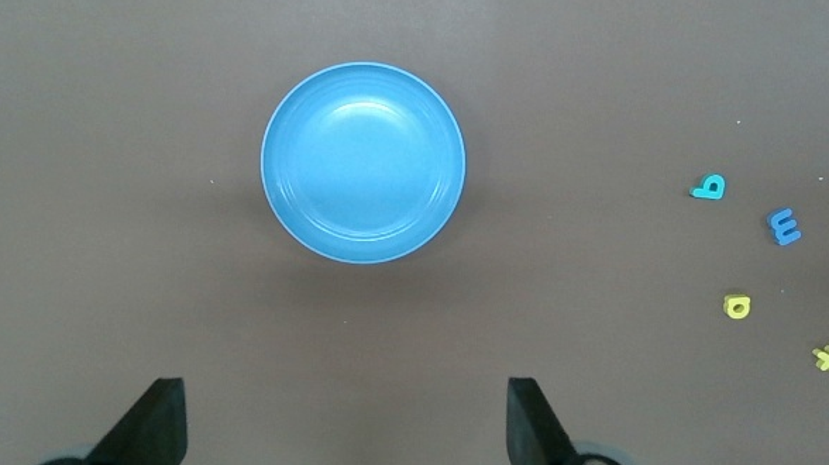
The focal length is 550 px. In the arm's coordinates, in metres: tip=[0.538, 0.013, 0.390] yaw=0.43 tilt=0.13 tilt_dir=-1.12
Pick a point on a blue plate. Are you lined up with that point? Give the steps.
Blue plate: at (364, 150)
Spot straight below the gripper: (370, 160)
Error right in the picture ≈ -0.006 m
Error up in the picture ≈ 0.011 m
Picture right, in the arm's axes = (cos(yaw), sin(yaw)) = (cos(0.43), sin(0.43)) = (0.909, 0.417)
Picture up, in the arm's axes = (-sin(yaw), cos(yaw)) = (-0.417, 0.909)
Move = error right · picture right + error up · picture up = -0.006 · (0.909, 0.417) + 0.011 · (-0.417, 0.909) = (-0.010, 0.007) m
Target = tip + move = (0.538, 0.013) + (-0.010, 0.007) = (0.528, 0.020) m
Distance to move = √((-0.010)² + 0.007²) = 0.012 m
Lined up (within 0.02 m)? 0.012 < 0.02, so yes
